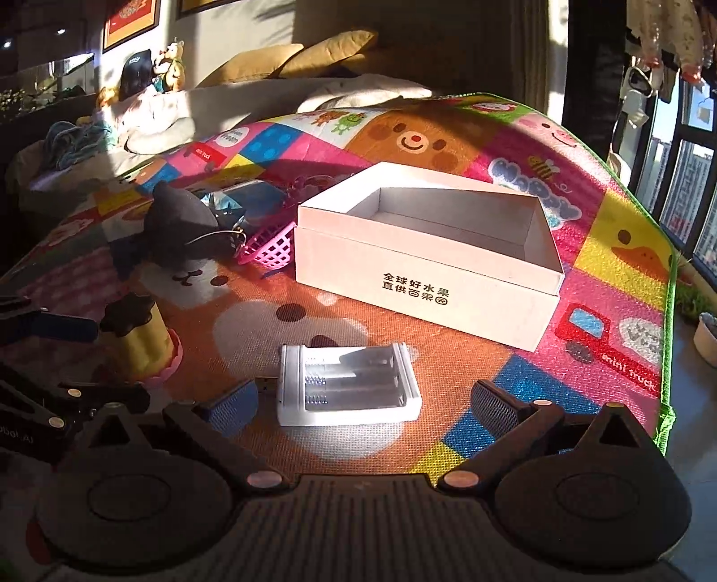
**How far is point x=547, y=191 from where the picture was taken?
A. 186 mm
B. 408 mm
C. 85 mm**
B. 408 mm

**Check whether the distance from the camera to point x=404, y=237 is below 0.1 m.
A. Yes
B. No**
B. No

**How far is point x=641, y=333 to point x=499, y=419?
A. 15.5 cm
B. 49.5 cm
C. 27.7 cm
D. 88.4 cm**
C. 27.7 cm

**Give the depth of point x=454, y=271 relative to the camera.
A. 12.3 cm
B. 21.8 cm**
B. 21.8 cm

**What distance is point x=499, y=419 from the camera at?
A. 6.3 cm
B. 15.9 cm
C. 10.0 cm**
C. 10.0 cm

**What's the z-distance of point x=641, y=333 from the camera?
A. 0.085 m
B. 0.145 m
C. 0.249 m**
C. 0.249 m

